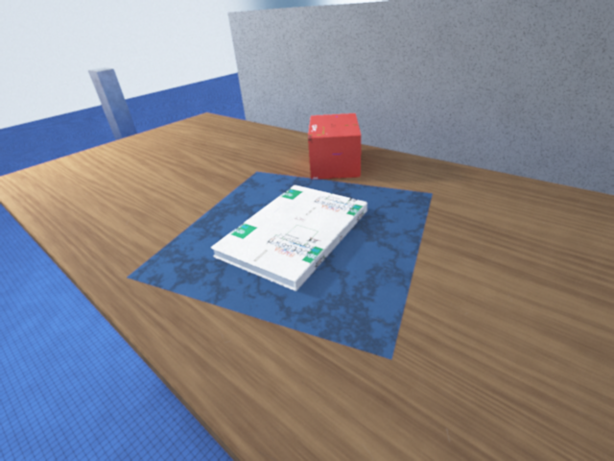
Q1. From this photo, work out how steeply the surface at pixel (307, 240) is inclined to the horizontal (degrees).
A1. 0

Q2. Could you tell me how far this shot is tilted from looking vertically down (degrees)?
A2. 56

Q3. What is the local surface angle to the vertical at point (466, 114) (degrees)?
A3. 0

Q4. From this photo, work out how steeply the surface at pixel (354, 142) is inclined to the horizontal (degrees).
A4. 90

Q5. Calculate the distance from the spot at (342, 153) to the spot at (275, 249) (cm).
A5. 24.9

